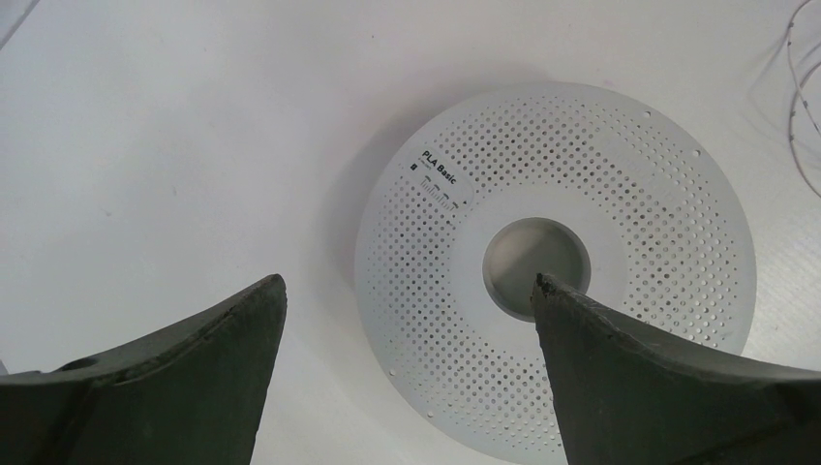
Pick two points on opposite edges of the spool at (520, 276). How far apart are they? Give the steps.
True size ≈ 19.7 cm
Edge pixels: (381, 365), (710, 157)
Size in the image = sqrt((710 - 381)^2 + (365 - 157)^2) = 389 px
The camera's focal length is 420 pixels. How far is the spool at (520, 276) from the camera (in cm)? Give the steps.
Depth = focal length * true size / size in the image = 420 * 19.7 / 389 = 21.3 cm
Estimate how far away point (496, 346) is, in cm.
21.7
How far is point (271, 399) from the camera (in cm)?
31.9
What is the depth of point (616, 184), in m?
0.208
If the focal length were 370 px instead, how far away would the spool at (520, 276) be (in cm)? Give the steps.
Depth = focal length * true size / size in the image = 370 * 19.7 / 389 = 18.7 cm
